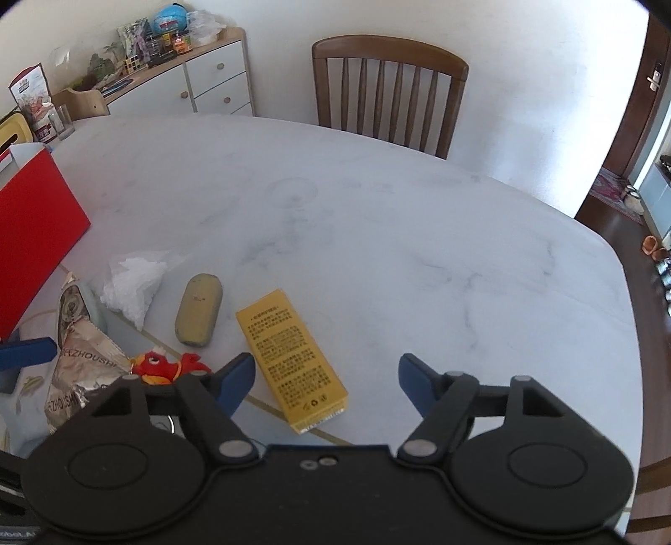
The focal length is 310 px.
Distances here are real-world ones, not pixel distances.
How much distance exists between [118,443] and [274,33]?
1.183 meters

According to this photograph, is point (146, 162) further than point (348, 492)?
Yes

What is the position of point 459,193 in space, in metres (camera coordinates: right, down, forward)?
(0.123, -0.087, 0.268)

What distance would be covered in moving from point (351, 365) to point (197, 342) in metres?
0.095

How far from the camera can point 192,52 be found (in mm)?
726

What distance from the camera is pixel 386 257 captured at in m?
0.226

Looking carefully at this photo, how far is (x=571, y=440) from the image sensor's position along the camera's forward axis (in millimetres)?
47

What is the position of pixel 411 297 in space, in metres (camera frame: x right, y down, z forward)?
(0.056, 0.008, 0.206)

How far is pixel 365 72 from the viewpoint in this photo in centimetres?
77.6

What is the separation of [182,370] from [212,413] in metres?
0.109

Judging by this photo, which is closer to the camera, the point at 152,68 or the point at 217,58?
the point at 152,68

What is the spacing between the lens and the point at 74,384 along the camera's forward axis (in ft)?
0.406

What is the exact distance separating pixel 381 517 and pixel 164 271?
0.704 feet

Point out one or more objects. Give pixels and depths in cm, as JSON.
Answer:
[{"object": "yellow box", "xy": [289, 361], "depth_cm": 14.9}]

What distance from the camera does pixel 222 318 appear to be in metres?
0.200

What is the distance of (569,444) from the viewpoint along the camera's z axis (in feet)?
0.152

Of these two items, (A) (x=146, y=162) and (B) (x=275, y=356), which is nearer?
(B) (x=275, y=356)

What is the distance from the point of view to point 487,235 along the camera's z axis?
0.237 meters
